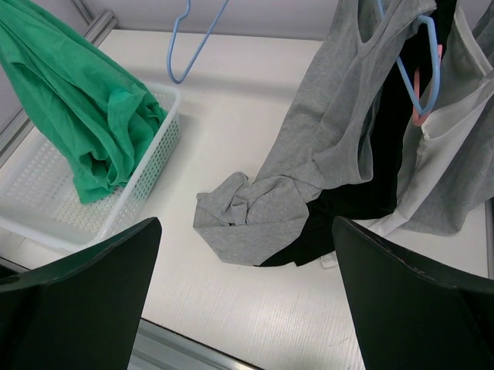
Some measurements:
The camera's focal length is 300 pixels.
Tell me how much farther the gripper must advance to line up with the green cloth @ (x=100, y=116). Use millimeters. ~313 mm
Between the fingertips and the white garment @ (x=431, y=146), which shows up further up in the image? the white garment @ (x=431, y=146)
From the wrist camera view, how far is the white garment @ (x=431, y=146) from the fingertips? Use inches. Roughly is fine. ~12 in
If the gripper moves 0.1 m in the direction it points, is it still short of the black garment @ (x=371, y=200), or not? yes
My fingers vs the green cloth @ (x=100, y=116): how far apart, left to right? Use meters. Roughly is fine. left by 0.23 m
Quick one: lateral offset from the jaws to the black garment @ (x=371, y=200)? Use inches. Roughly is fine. right by 7 in
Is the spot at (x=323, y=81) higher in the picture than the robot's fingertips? yes
